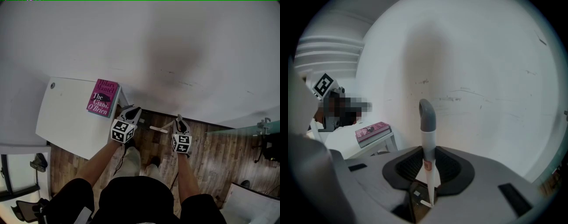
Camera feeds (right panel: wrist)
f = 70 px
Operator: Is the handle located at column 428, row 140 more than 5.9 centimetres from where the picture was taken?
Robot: yes
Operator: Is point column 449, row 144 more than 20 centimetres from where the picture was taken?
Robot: yes
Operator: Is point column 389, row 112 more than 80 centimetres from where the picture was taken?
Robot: no
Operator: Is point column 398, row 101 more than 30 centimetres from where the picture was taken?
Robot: yes
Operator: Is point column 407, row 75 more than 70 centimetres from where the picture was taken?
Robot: no
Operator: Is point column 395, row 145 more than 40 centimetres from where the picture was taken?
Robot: yes
